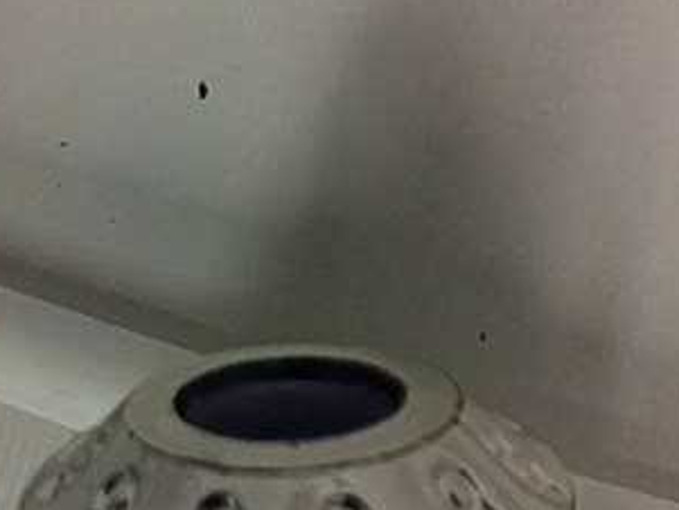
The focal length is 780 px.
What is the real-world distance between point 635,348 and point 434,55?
0.09 metres

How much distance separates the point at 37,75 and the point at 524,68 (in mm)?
129

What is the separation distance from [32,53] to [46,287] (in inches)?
2.50

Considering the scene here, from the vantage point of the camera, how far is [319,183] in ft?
0.63

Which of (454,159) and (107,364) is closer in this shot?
(107,364)

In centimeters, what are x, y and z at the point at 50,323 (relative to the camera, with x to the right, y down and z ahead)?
(-6.3, 1.5, 16.2)

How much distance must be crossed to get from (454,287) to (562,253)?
3.0 centimetres

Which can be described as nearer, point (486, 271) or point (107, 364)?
point (107, 364)

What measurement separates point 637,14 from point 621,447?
12.0cm

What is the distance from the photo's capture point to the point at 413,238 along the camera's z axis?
19.3cm

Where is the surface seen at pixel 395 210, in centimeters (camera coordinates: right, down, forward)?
(1.4, -1.1, 19.3)

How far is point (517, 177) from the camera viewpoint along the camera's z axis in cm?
19.6

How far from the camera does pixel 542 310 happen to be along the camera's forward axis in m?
0.19

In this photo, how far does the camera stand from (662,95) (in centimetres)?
20.1

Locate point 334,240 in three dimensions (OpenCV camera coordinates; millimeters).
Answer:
(-1, -4, 191)

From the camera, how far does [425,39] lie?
199 millimetres

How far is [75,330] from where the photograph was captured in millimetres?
163

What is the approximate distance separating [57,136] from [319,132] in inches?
2.66

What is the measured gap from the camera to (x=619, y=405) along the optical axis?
0.625 ft

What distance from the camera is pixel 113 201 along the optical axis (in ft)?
0.62
